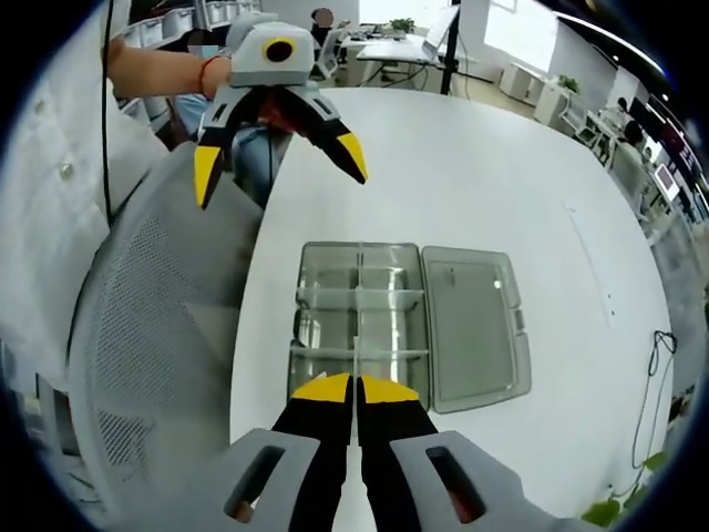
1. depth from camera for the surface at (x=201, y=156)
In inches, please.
Somewhere near 4.9 inches.
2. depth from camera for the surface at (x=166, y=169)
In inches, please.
Somewhere near 6.9 inches.
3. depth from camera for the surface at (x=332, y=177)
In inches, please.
Somewhere near 13.4 inches.
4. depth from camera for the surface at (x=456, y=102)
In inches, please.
Somewhere near 20.6 inches.
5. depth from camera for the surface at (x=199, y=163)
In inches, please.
Somewhere near 4.9 inches.
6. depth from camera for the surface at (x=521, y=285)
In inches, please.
Somewhere near 9.9 inches.
